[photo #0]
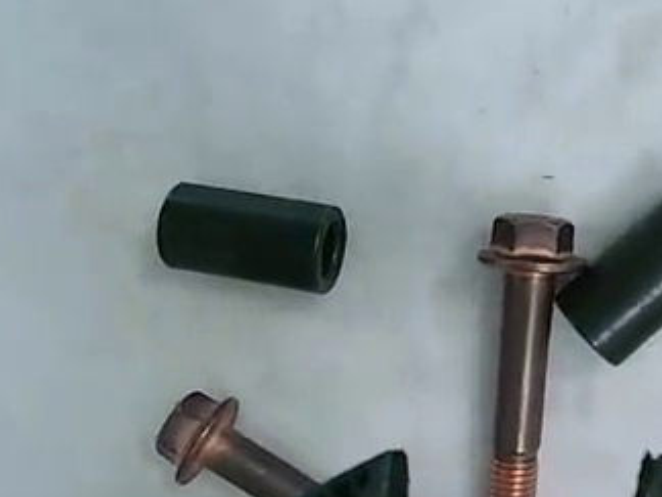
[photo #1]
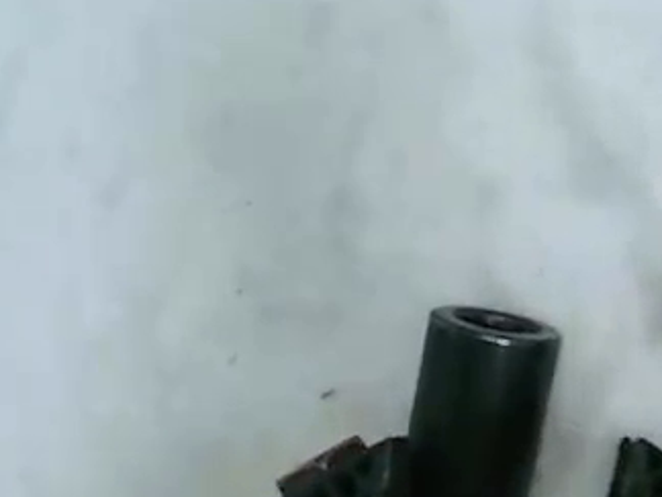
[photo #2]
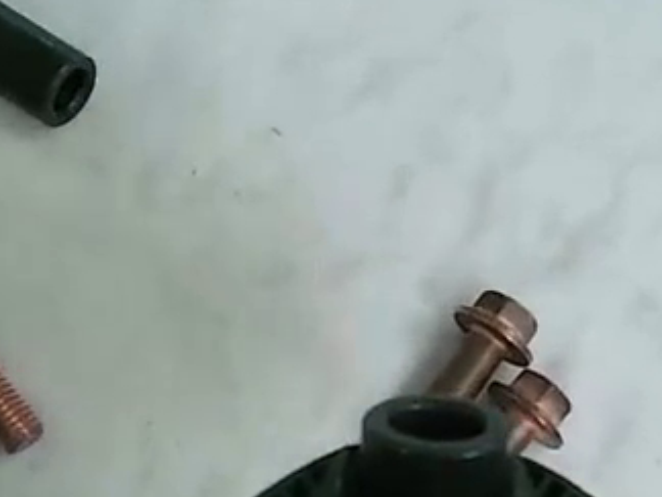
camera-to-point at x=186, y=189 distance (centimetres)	22.4
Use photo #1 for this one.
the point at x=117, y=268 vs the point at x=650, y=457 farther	point at x=117, y=268
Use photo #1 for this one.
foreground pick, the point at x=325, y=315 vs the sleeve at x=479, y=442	sleeve at x=479, y=442
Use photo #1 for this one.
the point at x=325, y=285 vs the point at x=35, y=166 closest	point at x=325, y=285
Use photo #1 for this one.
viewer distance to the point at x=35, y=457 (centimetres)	18.1
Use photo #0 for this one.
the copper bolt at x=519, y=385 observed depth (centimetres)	16.9
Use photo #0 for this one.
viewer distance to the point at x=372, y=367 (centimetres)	19.2
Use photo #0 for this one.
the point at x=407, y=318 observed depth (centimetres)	19.0
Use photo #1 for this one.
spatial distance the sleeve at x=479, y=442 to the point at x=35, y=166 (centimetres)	9.6
